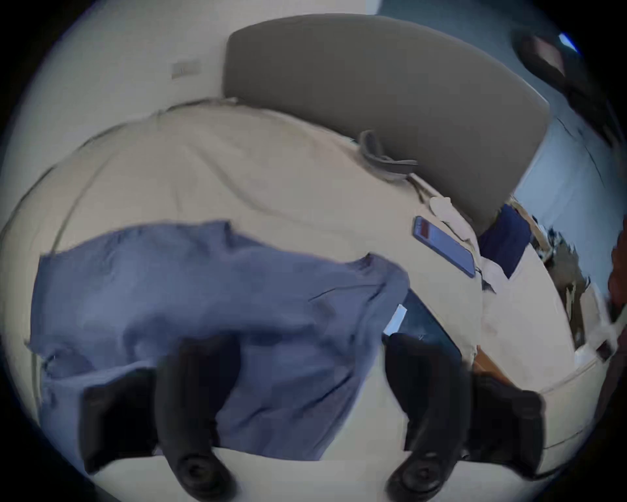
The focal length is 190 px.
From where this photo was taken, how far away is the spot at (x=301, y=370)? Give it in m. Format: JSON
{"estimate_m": 0.141}
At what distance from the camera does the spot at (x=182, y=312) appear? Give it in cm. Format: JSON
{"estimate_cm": 13.9}
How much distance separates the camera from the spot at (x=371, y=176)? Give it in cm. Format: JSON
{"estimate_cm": 40.5}
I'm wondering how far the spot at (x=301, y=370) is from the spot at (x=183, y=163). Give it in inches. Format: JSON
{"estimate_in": 16.5}
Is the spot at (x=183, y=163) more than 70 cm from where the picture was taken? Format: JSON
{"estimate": false}
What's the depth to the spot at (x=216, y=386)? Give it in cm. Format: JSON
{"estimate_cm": 6.3}
